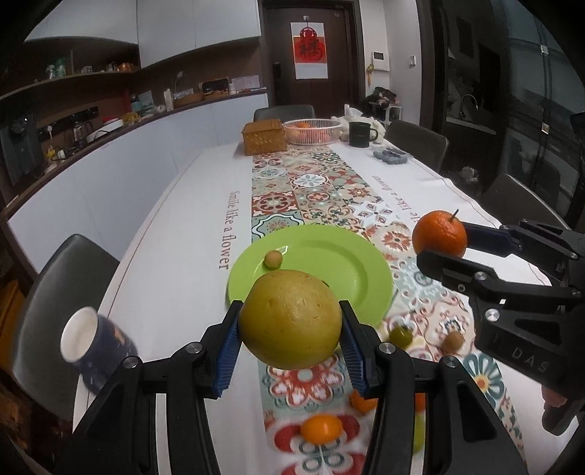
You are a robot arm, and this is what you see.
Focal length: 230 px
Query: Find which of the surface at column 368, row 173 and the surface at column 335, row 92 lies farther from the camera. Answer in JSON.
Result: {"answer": "surface at column 335, row 92"}
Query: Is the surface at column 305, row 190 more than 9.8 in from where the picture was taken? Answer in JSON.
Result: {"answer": true}
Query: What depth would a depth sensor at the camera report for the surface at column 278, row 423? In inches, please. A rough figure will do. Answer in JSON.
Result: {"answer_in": 7}
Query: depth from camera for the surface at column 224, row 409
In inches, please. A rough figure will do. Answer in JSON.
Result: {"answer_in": 7}
